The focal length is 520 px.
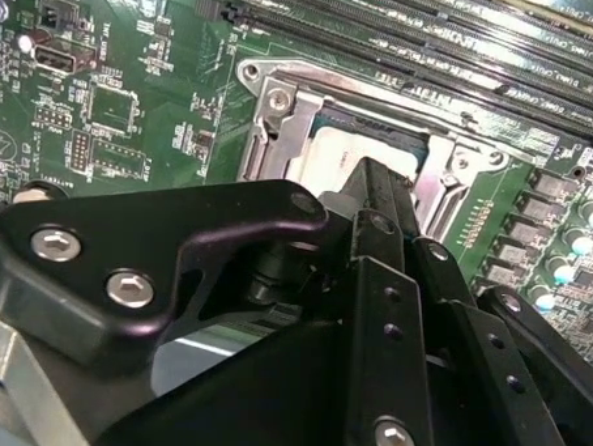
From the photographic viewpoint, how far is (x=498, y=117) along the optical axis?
18.0 cm

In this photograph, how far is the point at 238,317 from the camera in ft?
0.363

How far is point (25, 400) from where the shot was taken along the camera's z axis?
0.074 m

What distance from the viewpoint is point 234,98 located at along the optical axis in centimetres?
18.9

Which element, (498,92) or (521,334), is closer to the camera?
(521,334)

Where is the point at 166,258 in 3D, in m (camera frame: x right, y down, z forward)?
(-0.020, 0.005, 0.082)

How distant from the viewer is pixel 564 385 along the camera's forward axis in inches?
3.94

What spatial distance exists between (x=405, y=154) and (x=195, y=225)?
0.112 meters

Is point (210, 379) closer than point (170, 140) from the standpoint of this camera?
Yes

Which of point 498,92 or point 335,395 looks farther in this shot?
point 498,92

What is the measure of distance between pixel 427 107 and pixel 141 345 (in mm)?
141

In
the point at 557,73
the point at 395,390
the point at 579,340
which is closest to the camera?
the point at 395,390

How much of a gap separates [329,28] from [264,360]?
128 millimetres

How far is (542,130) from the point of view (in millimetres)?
179

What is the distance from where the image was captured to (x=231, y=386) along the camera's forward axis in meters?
0.072

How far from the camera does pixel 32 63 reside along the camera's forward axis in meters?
0.192

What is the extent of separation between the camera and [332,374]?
3.14 inches

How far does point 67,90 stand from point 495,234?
17.3 cm

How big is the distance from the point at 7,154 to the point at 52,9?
0.207 ft

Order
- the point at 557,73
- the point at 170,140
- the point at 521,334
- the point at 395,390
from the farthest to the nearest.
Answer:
the point at 170,140 > the point at 557,73 > the point at 521,334 > the point at 395,390

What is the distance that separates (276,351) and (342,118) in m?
0.118

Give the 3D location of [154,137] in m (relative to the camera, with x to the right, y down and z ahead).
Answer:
(-0.053, -0.032, 0.200)

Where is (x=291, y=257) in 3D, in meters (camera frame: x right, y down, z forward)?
(-0.001, 0.007, 0.110)
